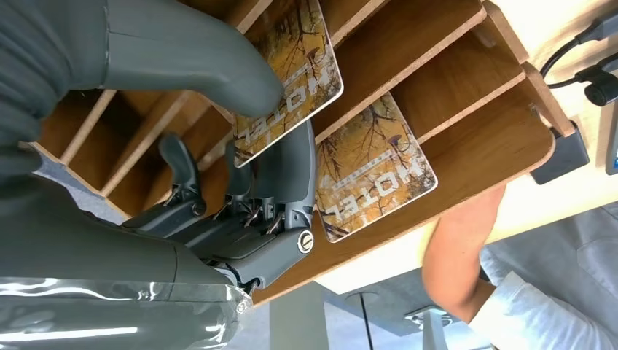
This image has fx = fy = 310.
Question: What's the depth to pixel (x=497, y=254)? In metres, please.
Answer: 0.568 metres

